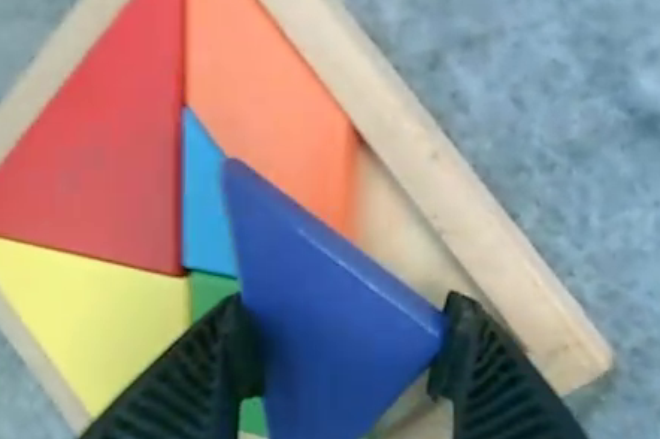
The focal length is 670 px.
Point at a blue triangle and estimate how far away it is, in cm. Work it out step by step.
Location: (314, 284)
Edge pixels: (260, 334), (426, 301)
Apparent size = √((426 - 260)² + (334 - 301)²) = 169 px
Physical size ≈ 3.1 cm
Depth = focal length · physical size / apparent size = 670 · 3.1 / 169 = 12.3 cm
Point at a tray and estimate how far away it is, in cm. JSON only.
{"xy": [471, 232], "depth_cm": 12.0}
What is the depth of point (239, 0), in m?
0.13
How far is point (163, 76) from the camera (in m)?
0.14
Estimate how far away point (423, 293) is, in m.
0.14
